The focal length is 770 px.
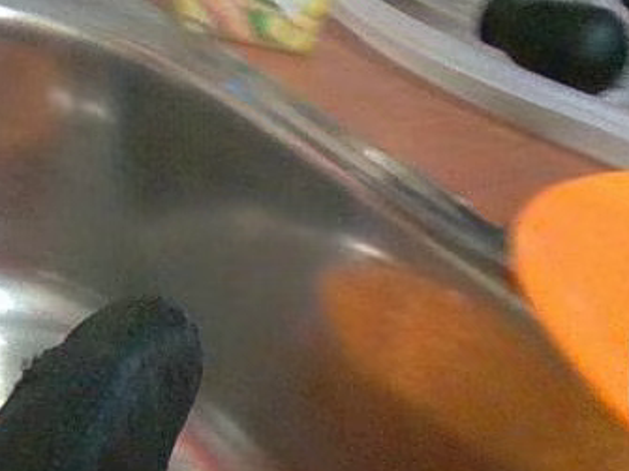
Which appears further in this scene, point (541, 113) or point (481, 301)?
point (541, 113)

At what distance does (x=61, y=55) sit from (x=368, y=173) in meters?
0.142

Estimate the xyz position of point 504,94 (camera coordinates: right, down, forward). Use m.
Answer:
(0.095, -0.070, 0.378)

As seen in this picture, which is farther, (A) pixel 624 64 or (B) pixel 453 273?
(A) pixel 624 64

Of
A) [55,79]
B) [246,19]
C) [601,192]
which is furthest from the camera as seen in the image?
[246,19]

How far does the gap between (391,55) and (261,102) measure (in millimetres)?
129

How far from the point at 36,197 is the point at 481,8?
0.247m

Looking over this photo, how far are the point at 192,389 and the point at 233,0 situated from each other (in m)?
0.303

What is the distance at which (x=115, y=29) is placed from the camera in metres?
0.337

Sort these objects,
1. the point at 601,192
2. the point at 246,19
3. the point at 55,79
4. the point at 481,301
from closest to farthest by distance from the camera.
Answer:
the point at 481,301, the point at 601,192, the point at 55,79, the point at 246,19

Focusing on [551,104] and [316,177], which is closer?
[316,177]

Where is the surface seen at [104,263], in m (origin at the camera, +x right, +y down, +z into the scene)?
(-0.099, 0.014, 0.361)

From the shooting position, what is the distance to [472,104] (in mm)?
399

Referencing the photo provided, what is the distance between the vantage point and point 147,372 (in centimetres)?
8.4

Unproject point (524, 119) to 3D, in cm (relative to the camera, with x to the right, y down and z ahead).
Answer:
(10.6, -5.8, 38.2)

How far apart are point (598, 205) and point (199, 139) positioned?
0.158 meters

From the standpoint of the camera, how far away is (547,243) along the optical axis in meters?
0.221

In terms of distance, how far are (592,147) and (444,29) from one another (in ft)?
0.367

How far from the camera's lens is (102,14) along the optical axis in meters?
0.347

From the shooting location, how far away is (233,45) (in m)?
0.377

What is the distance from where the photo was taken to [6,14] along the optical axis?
1.041ft

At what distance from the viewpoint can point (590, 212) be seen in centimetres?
25.9

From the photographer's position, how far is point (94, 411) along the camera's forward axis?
7.2 cm
